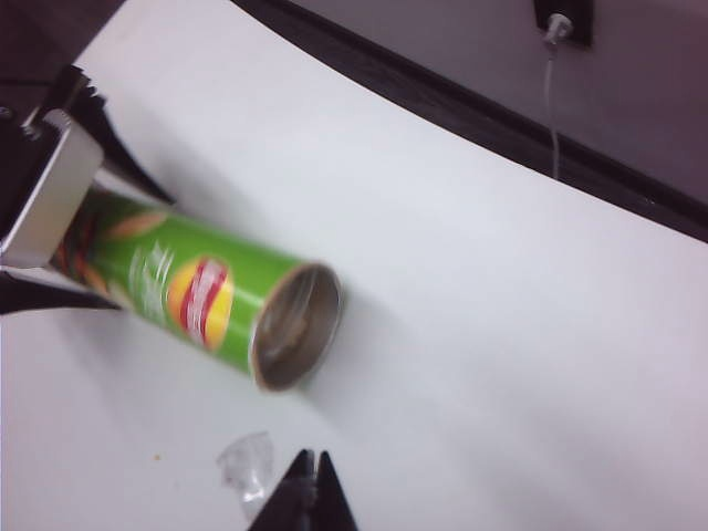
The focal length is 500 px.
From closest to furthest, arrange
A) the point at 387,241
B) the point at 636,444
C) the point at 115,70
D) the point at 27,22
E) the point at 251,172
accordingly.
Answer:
1. the point at 636,444
2. the point at 387,241
3. the point at 251,172
4. the point at 115,70
5. the point at 27,22

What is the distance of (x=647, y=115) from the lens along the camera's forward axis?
71.0cm

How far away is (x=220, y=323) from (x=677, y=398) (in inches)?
8.21

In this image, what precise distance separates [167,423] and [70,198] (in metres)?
0.15

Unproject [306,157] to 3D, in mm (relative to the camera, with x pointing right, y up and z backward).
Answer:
(-37, 73, -347)

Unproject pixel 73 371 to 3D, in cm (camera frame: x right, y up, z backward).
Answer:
(-20.3, -7.6, -35.8)

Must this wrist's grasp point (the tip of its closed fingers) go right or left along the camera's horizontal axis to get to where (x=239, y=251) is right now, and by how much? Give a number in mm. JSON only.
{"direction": "left", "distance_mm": 53}

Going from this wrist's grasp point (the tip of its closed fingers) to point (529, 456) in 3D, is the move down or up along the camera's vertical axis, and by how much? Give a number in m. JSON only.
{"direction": "down", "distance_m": 0.053}

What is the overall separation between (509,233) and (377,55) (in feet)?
3.39

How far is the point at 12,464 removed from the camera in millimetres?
349

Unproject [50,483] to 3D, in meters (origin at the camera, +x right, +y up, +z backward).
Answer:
(-0.204, -0.145, -0.331)

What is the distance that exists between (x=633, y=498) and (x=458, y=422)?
8.0 centimetres

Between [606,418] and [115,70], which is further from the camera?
[115,70]

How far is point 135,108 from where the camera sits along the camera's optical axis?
1.428 feet

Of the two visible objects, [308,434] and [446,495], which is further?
[308,434]

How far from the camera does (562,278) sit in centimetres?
25.7

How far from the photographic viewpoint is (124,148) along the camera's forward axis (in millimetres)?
323

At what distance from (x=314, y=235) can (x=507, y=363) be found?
14.2 cm

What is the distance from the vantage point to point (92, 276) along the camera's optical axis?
28.9 centimetres

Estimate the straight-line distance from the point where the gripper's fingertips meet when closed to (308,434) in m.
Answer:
0.19

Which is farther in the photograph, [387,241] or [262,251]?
[387,241]

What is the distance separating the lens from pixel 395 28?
40.50 inches

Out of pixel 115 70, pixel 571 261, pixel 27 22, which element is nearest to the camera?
pixel 571 261

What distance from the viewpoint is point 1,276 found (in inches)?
11.03

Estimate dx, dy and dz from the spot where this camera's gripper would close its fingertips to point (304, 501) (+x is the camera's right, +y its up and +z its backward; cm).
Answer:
(0.0, -0.2, 1.2)

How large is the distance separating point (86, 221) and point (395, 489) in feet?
0.76

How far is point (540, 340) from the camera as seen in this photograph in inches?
9.89
